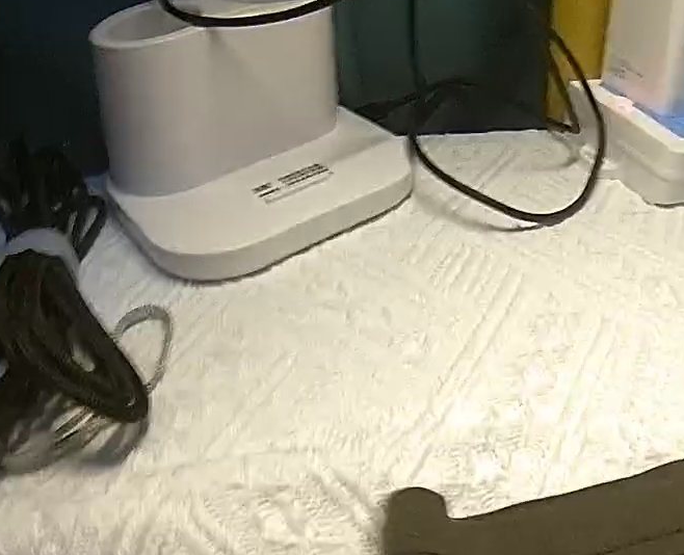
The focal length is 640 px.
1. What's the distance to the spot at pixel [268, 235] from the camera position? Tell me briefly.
From where the picture was taken, the spot at pixel [268, 235] is about 20.2 centimeters away.
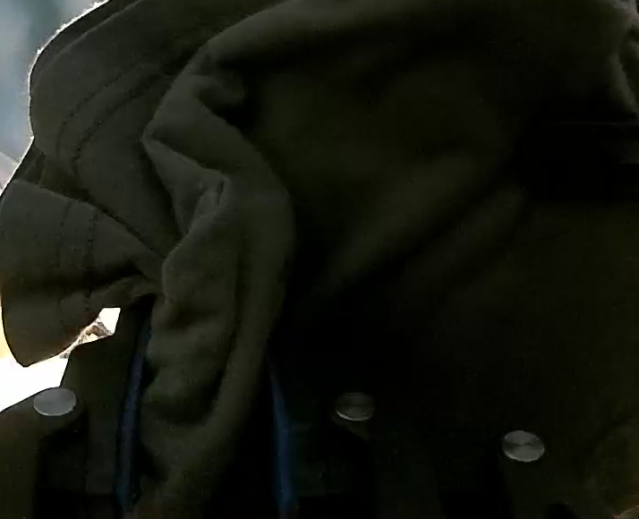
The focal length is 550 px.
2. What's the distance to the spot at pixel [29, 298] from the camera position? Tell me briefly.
From where the picture was taken, the spot at pixel [29, 298] is about 9.7 centimeters away.
